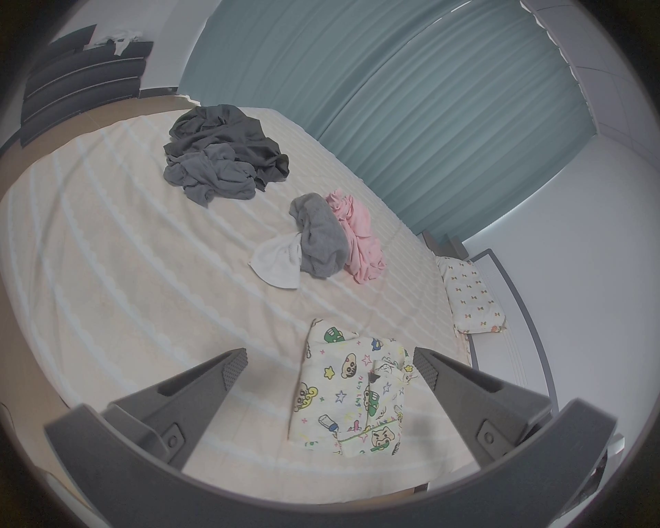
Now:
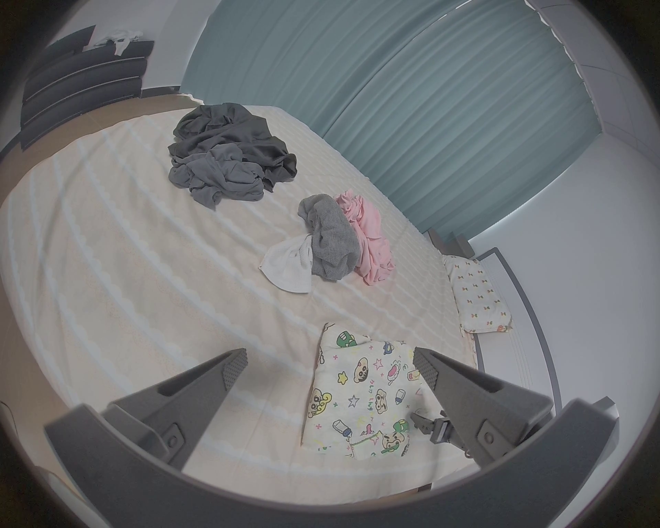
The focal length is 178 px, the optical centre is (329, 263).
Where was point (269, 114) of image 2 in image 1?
[264, 116]
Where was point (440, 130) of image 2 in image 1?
[434, 133]
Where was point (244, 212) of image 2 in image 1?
[236, 210]
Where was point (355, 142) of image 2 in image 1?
[350, 144]
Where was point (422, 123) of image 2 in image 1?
[416, 126]
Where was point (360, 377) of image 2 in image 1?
[348, 373]
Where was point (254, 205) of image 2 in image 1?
[246, 203]
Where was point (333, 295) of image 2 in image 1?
[322, 292]
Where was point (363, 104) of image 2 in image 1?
[358, 107]
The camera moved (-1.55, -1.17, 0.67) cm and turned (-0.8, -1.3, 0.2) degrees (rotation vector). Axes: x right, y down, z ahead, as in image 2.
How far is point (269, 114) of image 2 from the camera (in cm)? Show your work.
In image 1: (264, 116)
Lens distortion: too large to triangulate
Estimated depth: about 76.3 cm
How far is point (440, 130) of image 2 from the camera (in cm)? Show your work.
In image 1: (434, 133)
Lens distortion: too large to triangulate
Estimated depth: about 100.8 cm
